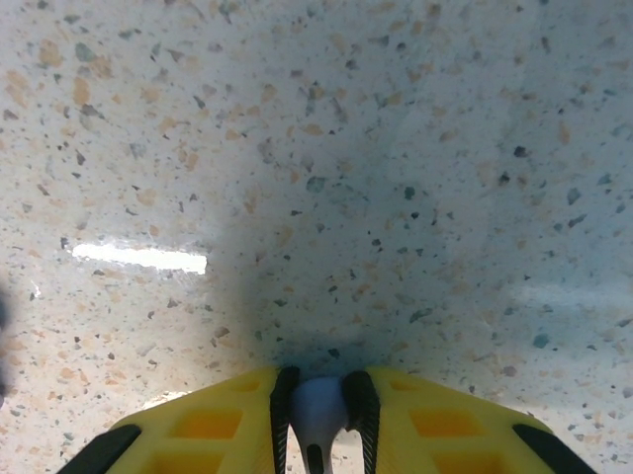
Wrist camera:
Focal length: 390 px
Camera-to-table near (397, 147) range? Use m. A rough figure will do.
0.07 meters
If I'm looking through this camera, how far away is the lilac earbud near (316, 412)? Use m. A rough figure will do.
0.08 meters
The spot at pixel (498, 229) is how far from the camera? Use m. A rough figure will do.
0.08 meters
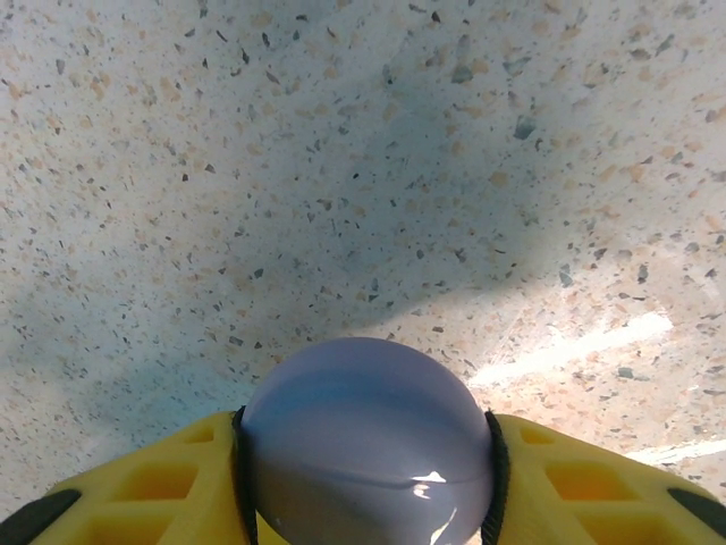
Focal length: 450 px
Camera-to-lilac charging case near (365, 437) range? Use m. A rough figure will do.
0.07 meters
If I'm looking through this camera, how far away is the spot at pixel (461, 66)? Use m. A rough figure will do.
0.09 meters
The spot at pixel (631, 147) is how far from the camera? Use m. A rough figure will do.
0.09 meters
